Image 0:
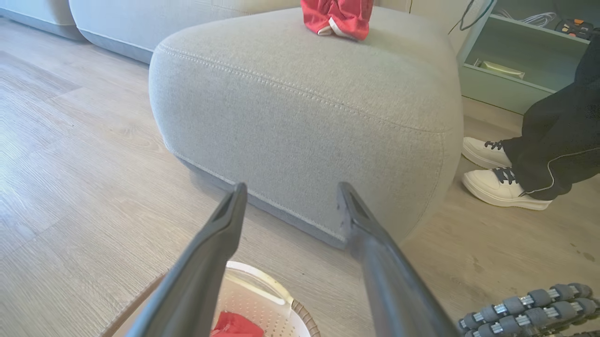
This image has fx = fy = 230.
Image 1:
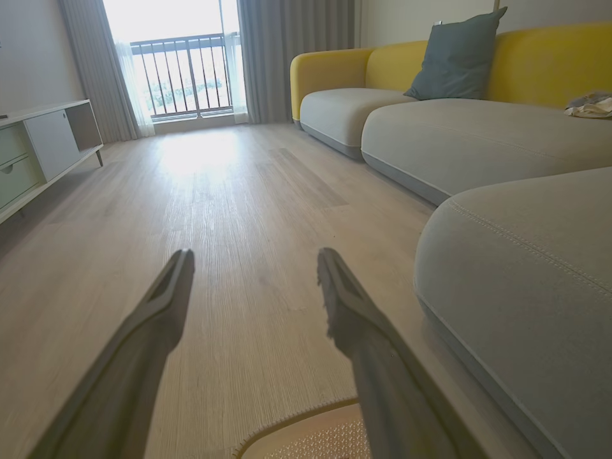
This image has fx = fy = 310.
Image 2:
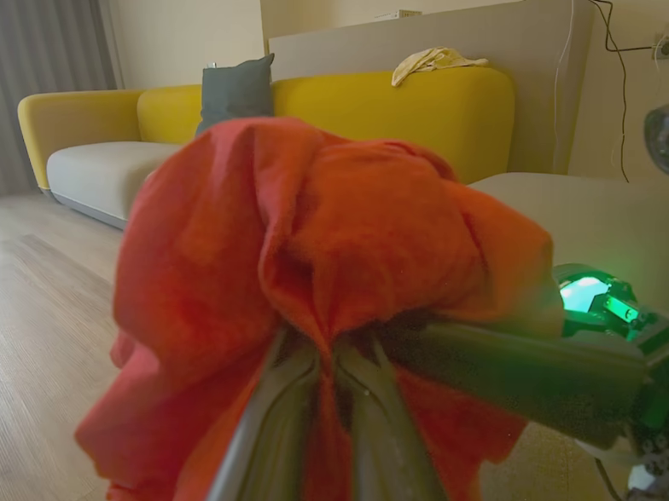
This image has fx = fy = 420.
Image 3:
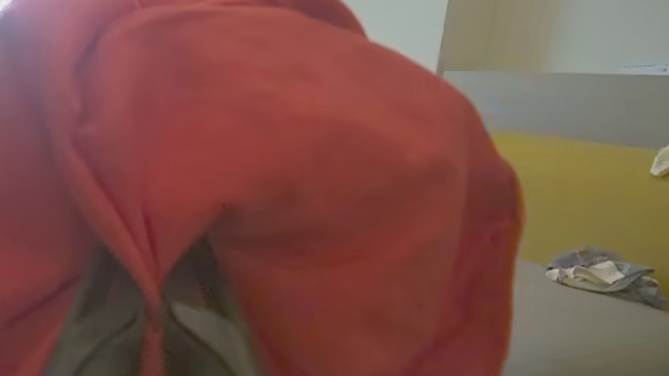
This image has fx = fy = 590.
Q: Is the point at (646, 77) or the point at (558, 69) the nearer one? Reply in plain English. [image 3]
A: Closer: the point at (646, 77)
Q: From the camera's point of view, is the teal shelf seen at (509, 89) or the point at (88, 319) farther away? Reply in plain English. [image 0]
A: The teal shelf seen at (509, 89) is further away.
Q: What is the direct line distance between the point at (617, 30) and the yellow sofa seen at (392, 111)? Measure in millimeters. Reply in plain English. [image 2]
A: Just about 797 mm.
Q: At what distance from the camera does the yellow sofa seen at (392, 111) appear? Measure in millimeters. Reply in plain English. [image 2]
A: Close to 1471 mm.
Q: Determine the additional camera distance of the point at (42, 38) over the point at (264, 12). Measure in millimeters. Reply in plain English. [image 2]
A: 672 mm farther.
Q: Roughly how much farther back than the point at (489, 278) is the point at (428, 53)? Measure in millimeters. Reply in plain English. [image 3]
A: Roughly 2357 mm farther from the camera.
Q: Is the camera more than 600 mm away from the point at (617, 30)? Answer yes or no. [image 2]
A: Yes.
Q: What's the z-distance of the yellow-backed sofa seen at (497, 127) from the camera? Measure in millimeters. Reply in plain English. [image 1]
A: 1041 mm from the camera.
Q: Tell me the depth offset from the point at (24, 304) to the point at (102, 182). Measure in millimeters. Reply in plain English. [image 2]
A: I'd say 540 mm.
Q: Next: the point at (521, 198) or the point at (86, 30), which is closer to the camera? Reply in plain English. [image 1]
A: The point at (521, 198), it seems.
